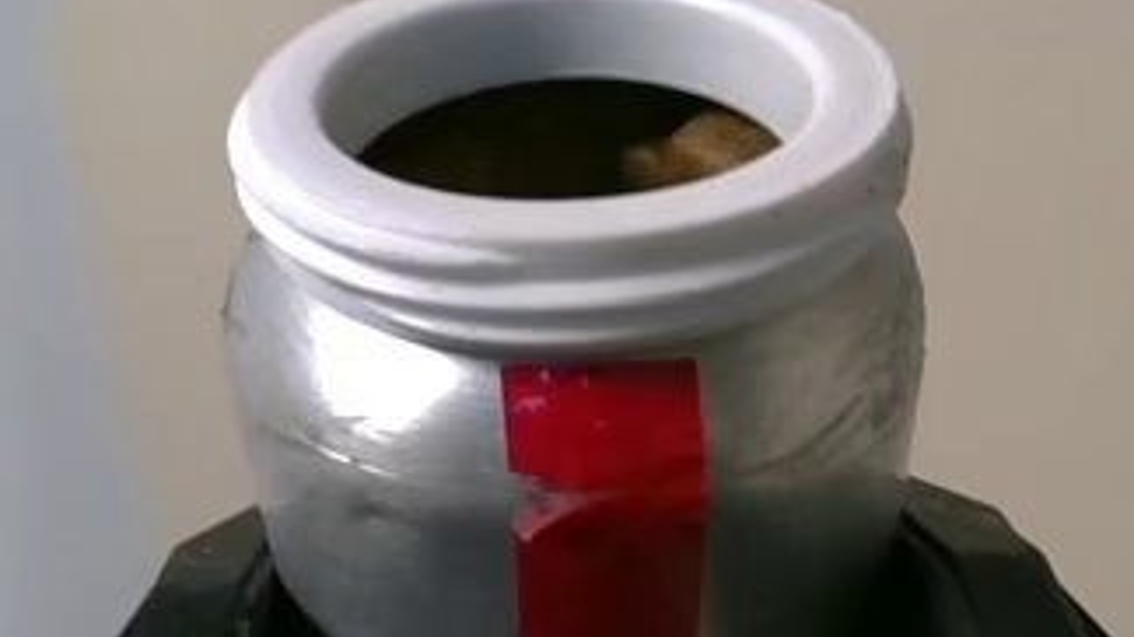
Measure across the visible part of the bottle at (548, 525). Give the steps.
True size ≈ 4.5 cm
Opposite edges: (267, 525), (894, 525)
Apparent size = 894 - 267 = 627 px
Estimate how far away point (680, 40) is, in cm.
10.3
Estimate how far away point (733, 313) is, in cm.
8.3
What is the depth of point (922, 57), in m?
0.247
